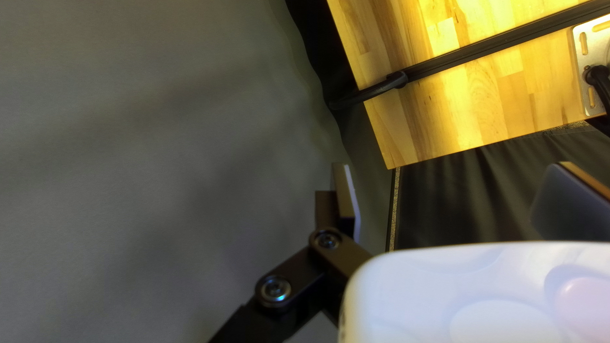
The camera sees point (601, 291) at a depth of 7 centimetres.
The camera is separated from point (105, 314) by 24 centimetres.
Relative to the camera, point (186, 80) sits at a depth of 38 centimetres.
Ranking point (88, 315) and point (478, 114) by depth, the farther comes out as point (478, 114).
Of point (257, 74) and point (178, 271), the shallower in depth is point (178, 271).
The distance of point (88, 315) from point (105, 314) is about 1 centimetre.
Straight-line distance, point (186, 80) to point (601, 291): 39 centimetres.
